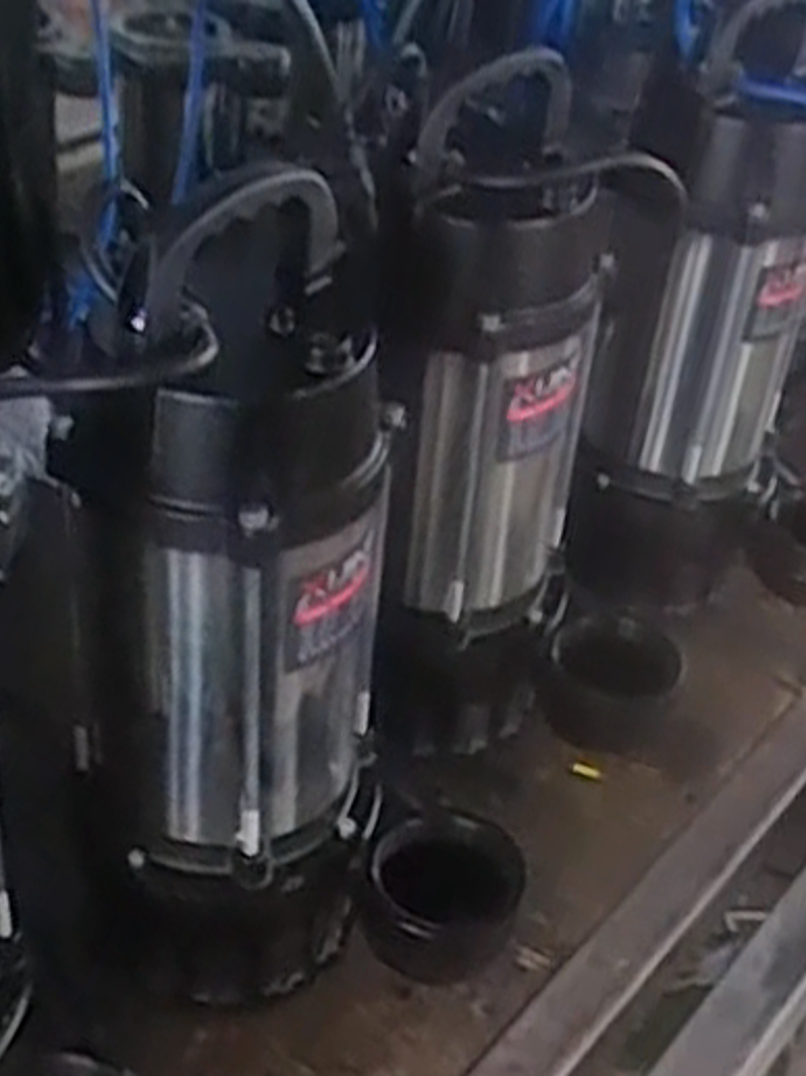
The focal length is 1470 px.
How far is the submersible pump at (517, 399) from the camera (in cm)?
76.1
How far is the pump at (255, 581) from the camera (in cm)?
63.8
